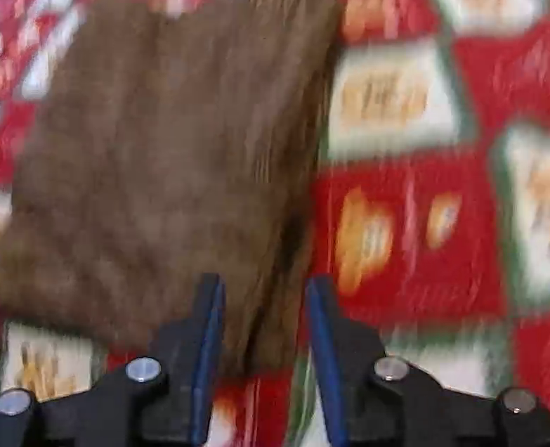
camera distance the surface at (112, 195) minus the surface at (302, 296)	0.043 m
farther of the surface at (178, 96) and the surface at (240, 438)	The surface at (178, 96)
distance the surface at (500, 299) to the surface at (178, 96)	0.207 m
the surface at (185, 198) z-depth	0.208 m
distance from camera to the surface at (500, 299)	0.152 m
